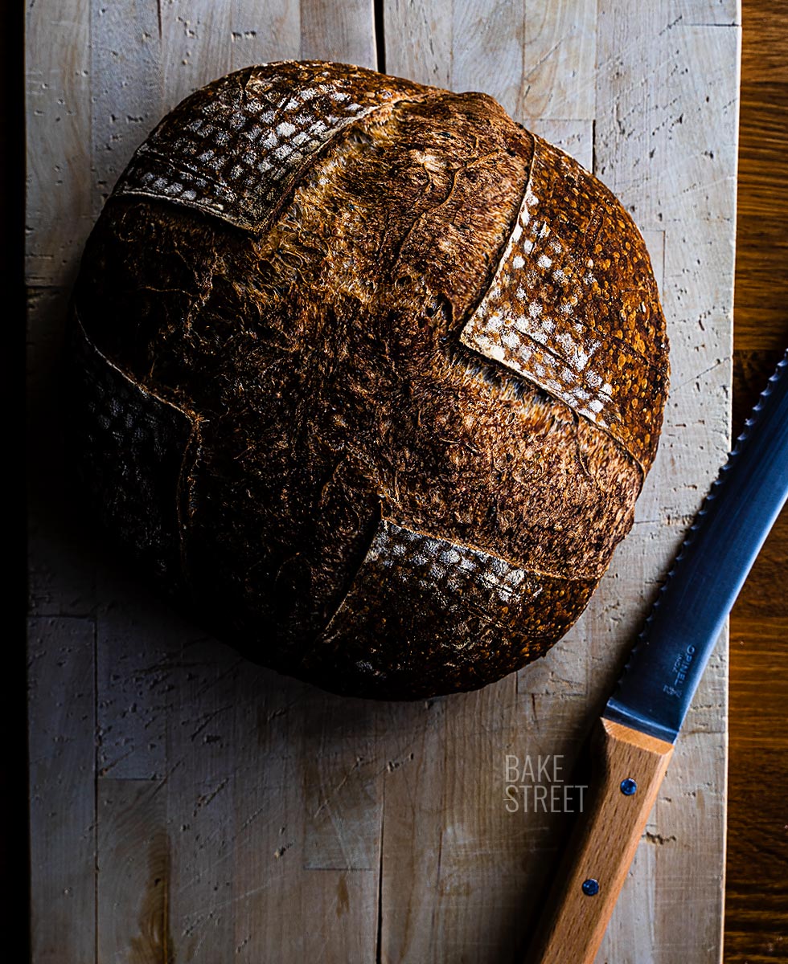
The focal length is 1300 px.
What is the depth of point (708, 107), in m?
0.551
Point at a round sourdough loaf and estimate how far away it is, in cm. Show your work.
Location: (366, 375)
Edges: (226, 81), (506, 669)
Span in pixels = sqrt((506 - 226)**2 + (669 - 81)**2) = 651 px
Physical span ~ 23.0 cm
Distance = focal length * physical span / span in pixels = 1300 * 23.0 / 651 = 45.9 cm
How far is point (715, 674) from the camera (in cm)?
55.6
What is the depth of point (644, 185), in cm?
55.2
